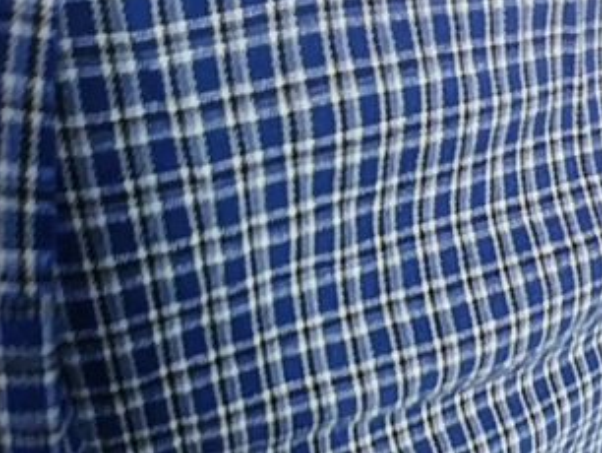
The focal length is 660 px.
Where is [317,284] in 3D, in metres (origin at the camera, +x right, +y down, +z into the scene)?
(0.002, 0.008, 0.096)

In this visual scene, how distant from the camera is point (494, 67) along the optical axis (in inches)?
3.93

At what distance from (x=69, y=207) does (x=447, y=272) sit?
0.060 m

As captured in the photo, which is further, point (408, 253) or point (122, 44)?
point (408, 253)

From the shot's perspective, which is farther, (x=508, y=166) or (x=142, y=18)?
(x=508, y=166)

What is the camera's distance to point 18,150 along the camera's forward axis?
0.218 ft

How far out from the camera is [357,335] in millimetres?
100

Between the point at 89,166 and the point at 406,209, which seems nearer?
the point at 89,166

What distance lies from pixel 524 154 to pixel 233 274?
0.054 metres

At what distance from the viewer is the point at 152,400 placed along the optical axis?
88mm

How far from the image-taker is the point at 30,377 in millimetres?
71

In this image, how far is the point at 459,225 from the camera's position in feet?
0.346

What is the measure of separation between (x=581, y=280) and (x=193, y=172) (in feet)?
0.250

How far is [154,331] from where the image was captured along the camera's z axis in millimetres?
85

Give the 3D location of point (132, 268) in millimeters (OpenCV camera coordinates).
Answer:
(-21, 5, 81)

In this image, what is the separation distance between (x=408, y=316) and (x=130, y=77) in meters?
0.056

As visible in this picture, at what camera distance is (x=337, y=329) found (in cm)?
9.9

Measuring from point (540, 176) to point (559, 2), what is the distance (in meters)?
0.030

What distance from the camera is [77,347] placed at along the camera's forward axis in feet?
0.266

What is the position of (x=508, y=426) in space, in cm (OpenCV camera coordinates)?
(4.0, 3.8, 11.9)

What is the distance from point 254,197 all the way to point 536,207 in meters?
0.053
